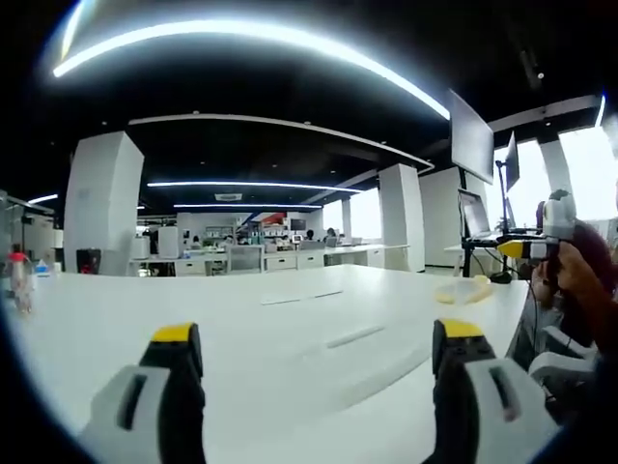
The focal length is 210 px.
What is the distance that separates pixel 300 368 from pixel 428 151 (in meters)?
5.077

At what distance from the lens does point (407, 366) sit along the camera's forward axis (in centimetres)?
22.3

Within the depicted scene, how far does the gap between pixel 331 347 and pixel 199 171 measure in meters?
4.835

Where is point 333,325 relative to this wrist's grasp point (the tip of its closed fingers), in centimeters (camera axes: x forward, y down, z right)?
(29.2, 15.8, 4.8)

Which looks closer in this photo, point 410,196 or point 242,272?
point 242,272

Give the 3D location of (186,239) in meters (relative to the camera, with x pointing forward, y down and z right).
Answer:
(4.883, 0.227, -3.520)

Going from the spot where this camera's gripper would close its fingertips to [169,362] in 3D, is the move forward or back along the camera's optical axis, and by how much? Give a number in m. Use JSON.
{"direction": "back", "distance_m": 0.069}

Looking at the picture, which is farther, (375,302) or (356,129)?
(356,129)

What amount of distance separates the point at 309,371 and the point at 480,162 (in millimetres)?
1165

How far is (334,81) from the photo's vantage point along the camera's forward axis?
83.23 inches

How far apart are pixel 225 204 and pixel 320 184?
9.147 feet

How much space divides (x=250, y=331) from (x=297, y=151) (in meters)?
3.956

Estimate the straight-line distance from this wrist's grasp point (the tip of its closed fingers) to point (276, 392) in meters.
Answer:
0.174

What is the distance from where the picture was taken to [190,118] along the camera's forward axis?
2180 mm

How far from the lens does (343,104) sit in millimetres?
2617

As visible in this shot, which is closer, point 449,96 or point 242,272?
point 449,96

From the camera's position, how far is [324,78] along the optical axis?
2061 mm

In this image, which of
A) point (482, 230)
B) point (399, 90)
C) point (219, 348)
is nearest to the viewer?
point (219, 348)

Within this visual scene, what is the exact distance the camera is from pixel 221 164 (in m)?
3.960

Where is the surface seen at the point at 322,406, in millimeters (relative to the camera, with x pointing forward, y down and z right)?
(168, 201, 10)

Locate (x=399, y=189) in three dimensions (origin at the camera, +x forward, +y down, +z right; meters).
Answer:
(4.440, -0.969, 2.028)

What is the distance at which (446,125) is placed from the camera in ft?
9.506

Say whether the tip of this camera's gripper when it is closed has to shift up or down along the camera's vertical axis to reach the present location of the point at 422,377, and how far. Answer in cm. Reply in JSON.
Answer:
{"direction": "down", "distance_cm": 14.4}

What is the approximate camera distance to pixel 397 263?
4312mm

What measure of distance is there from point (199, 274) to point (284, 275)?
1.599 meters

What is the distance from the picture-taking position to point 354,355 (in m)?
0.284

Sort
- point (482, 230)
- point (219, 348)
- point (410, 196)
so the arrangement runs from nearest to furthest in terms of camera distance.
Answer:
1. point (219, 348)
2. point (482, 230)
3. point (410, 196)
